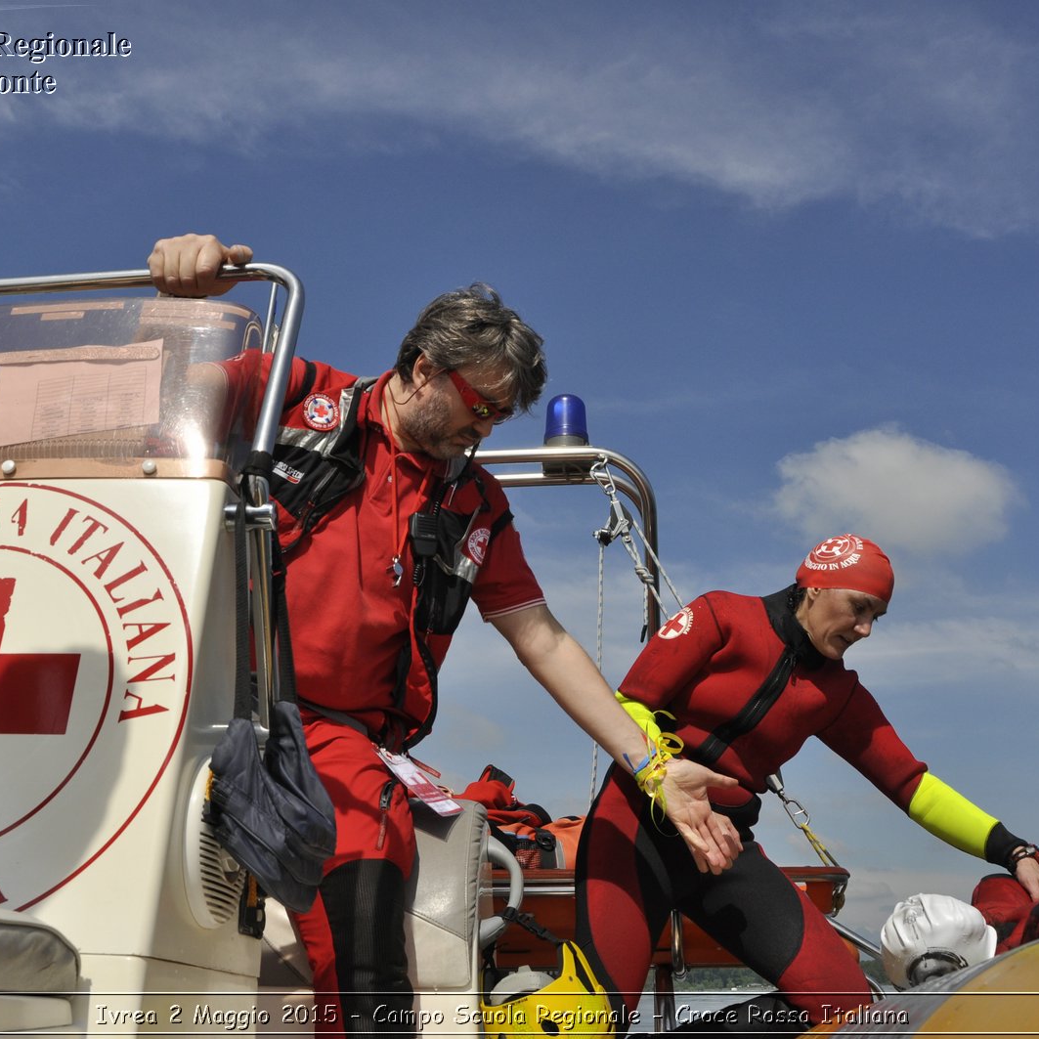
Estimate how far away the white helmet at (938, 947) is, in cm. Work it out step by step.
Edge pixels: (880, 941), (997, 941)
Actual size ≈ 20.5 cm
Size in pixels = 997 - 880 = 117 px
Focal length ≈ 1290 px
Depth = focal length × actual size / size in pixels = 1290 × 20.5 / 117 = 226.0 cm
